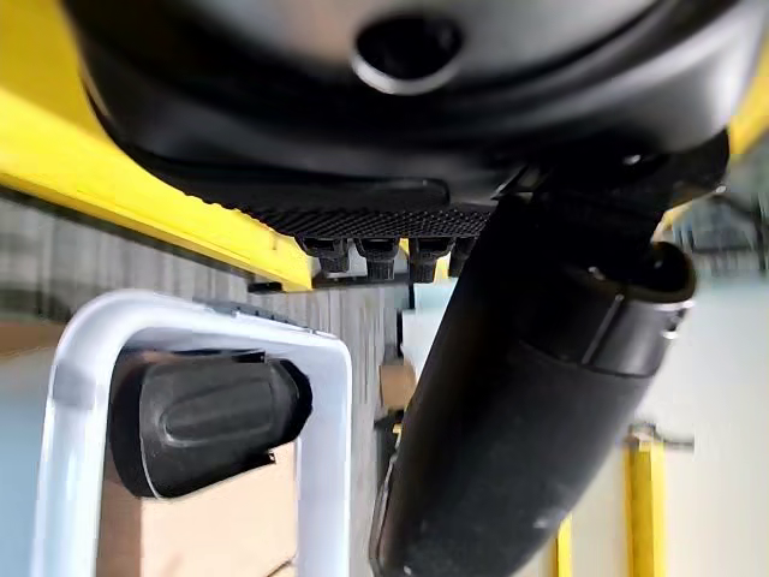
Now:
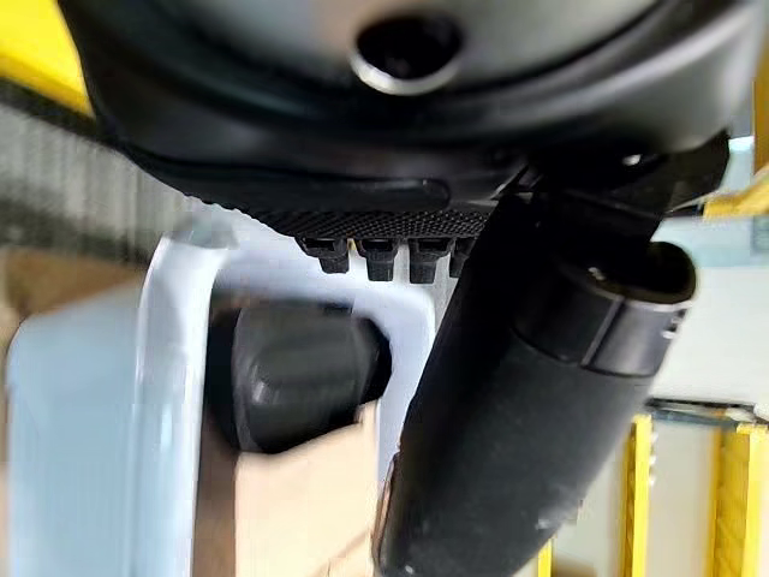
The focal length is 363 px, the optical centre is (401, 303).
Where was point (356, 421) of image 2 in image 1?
[272, 460]
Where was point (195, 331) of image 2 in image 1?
[103, 385]
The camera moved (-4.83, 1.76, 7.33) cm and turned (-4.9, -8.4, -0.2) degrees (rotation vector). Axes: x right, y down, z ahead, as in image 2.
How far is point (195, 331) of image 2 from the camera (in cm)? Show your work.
Same point in image 1: (103, 385)
Lens distortion: small
With the camera's turn undone = (103, 385) rotated by (4.9, 8.4, 0.2) degrees = (186, 346)
Disparity in y = 346 − 331 = 15 px
Pixels from centre = 346 − 303 = 43 px
Depth = (focal length × move down − pixels from centre × move ahead) / disparity = (363 × 1.76 − 43 × 7.33) / 15 = (638.88 − 315.19) / 15 = 323.69 / 15 = 21.6 cm
